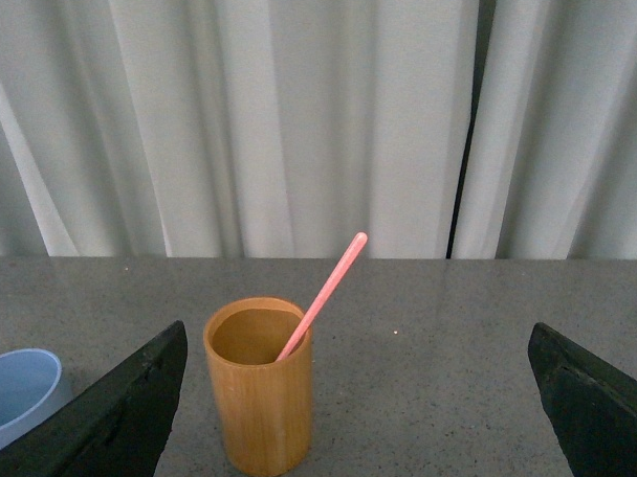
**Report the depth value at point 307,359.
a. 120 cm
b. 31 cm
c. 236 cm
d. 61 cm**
b

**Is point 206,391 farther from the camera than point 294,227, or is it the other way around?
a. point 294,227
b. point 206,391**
a

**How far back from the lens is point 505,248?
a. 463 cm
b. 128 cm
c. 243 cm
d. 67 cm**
d

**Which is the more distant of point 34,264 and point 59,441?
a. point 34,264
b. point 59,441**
a

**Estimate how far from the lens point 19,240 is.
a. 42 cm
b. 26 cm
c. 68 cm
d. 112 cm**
c

